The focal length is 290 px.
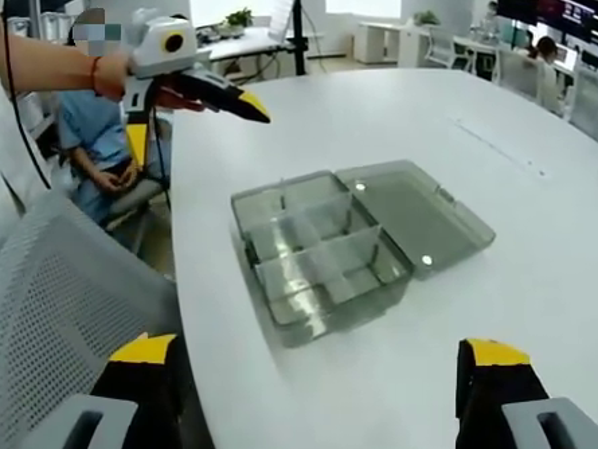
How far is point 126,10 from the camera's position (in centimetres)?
295.5

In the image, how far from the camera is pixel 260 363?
0.203 m

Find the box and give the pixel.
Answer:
(328, 239)

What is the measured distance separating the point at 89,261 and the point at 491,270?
371 millimetres

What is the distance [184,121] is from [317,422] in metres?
0.632

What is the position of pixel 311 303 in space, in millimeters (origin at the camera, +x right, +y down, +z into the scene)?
(10, 68, 238)

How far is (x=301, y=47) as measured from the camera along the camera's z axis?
910 mm

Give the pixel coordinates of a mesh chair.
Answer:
[51, 317]

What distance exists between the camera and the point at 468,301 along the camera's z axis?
22.4cm

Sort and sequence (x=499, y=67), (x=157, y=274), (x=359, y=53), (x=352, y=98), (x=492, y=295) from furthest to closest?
1. (x=359, y=53)
2. (x=499, y=67)
3. (x=352, y=98)
4. (x=157, y=274)
5. (x=492, y=295)

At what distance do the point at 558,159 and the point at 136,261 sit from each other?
2.481ft

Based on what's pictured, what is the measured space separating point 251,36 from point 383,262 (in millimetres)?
2708

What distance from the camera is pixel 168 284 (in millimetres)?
266

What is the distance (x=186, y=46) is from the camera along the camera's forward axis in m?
0.236

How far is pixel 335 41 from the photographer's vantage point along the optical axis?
4193 millimetres

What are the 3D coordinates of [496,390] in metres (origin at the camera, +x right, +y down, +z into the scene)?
(0.078, 0.069, 0.080)

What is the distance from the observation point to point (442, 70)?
3.137 ft

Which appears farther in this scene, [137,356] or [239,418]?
[239,418]
